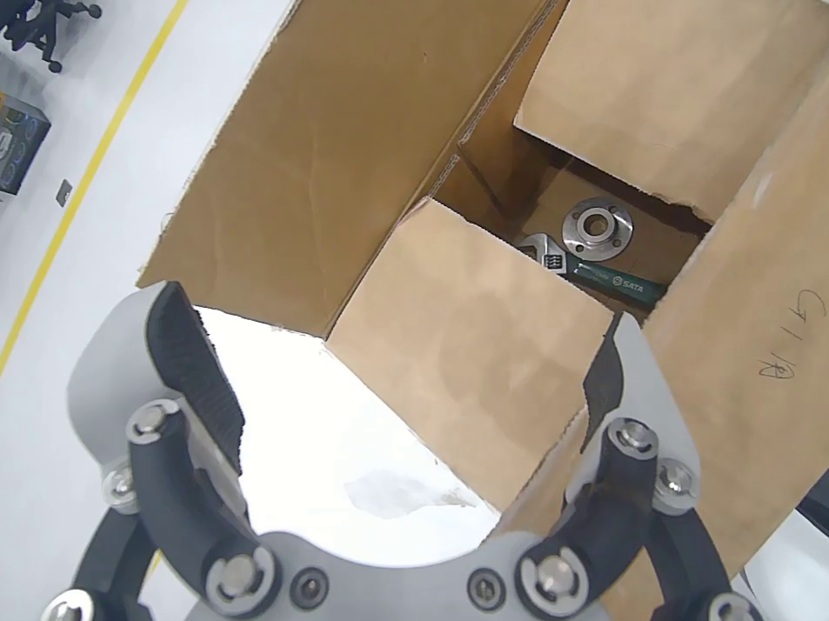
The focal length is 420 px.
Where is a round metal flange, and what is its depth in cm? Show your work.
Position in the image: (597, 230)
Endpoints: (568, 214), (627, 246)
Size in pixels = sqrt((627 - 568)^2 + (246 - 214)^2) = 67 px
True size ≈ 5.4 cm
Depth = focal length * true size / size in pixels = 420 * 5.4 / 67 = 33.9 cm
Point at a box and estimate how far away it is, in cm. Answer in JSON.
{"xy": [357, 201], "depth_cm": 25.5}
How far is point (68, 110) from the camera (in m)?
2.039
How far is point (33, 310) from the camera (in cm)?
186.6
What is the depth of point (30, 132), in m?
2.065
